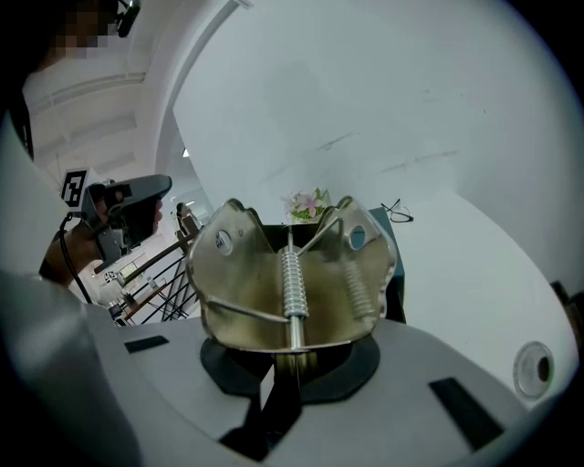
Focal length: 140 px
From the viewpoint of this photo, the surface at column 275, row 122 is 49.0 cm away.
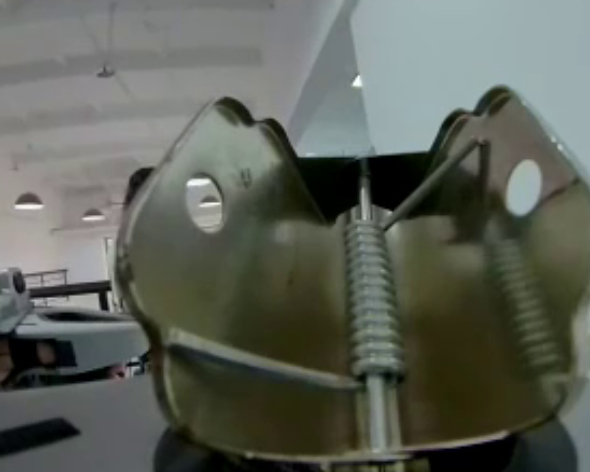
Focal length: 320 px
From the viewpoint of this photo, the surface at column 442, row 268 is 9.9 cm away.
